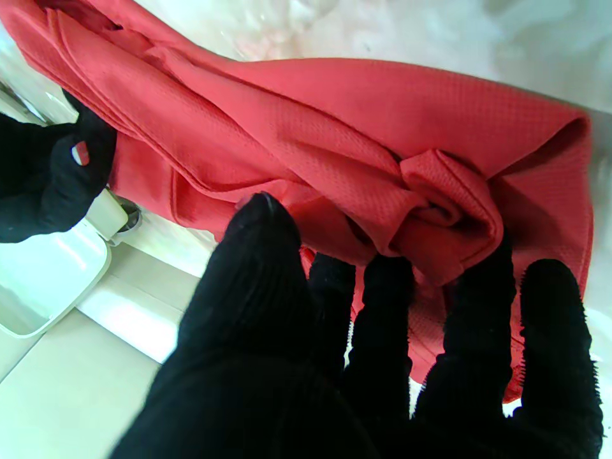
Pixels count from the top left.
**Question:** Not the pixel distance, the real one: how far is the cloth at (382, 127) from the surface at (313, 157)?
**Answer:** 2.5 centimeters

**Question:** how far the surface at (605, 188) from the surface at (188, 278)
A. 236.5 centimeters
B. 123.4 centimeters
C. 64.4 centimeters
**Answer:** C

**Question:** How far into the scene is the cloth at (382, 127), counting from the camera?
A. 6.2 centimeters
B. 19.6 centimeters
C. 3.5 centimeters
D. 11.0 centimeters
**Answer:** D

